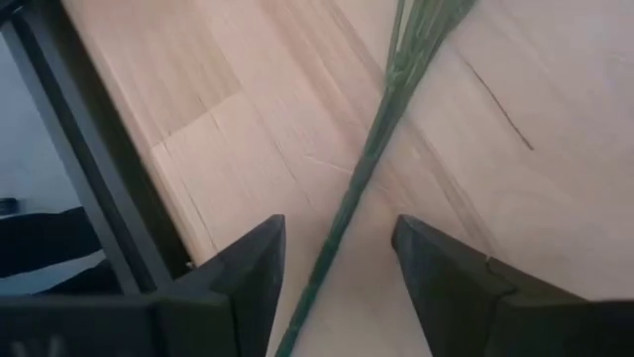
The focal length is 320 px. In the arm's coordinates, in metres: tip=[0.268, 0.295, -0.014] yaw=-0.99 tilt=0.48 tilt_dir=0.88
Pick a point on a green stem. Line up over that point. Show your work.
Green stem: at (362, 188)
Going straight down, the gripper lands at: (347, 229)
Offset right in the picture ≈ 0.005 m
Offset up in the picture ≈ 0.015 m
Picture right, in the arm's axes = (cos(yaw), sin(yaw)) = (cos(-0.99), sin(-0.99)) = (0.549, -0.836)
Picture up, in the arm's axes = (-sin(yaw), cos(yaw)) = (0.836, 0.549)
Move = offset right × picture right + offset up × picture up = 0.005 × (0.549, -0.836) + 0.015 × (0.836, 0.549) = (0.015, 0.004) m
Goal = tip + move = (0.268, 0.295) + (0.015, 0.004) = (0.283, 0.299) m
Distance to move = √(0.015² + 0.004²) = 0.016 m
Lined up to begin with (within 0.02 m)? 0.016 < 0.02, so yes
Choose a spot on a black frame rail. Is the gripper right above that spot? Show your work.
Black frame rail: at (90, 169)
Going straight down, the gripper lands at: (347, 229)
Offset right in the picture ≈ -0.097 m
Offset up in the picture ≈ 0.022 m
Picture right, in the arm's axes = (cos(yaw), sin(yaw)) = (cos(-0.99), sin(-0.99)) = (0.549, -0.836)
Picture up, in the arm's axes = (-sin(yaw), cos(yaw)) = (0.836, 0.549)
Move = offset right × picture right + offset up × picture up = -0.097 × (0.549, -0.836) + 0.022 × (0.836, 0.549) = (-0.035, 0.093) m
Goal = tip + move = (0.268, 0.295) + (-0.035, 0.093) = (0.233, 0.388) m
Distance to move = √((-0.035)² + 0.093²) = 0.099 m
Lined up (within 0.02 m)? 0.099 ≥ 0.02, so no
